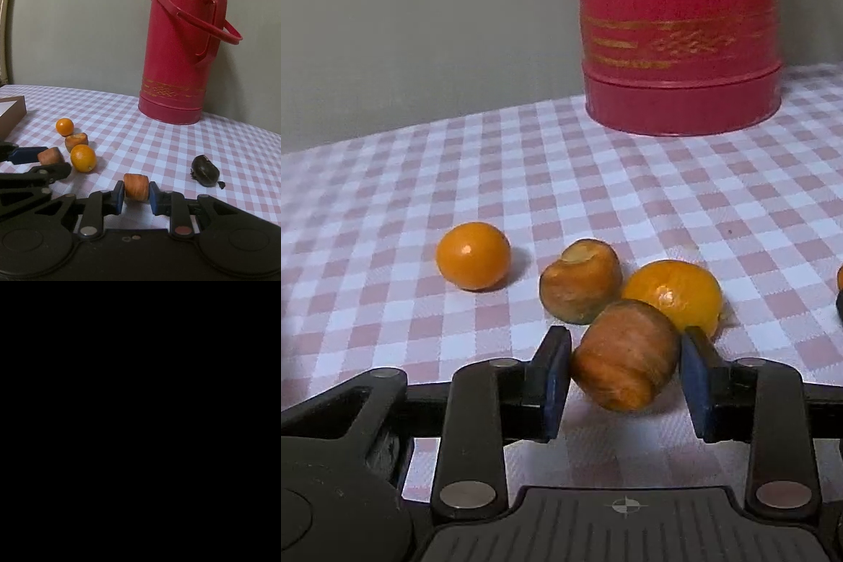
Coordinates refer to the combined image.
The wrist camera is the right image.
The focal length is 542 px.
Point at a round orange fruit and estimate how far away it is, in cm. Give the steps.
Pixel: (473, 256)
Opposite edges: (435, 256), (513, 256)
Apparent size = 513 - 435 = 78 px
Physical size ≈ 3.5 cm
Depth = focal length × physical size / apparent size = 542 × 3.5 / 78 = 24.3 cm
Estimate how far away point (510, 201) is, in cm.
30.6
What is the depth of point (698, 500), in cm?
6.1
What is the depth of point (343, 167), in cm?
37.1
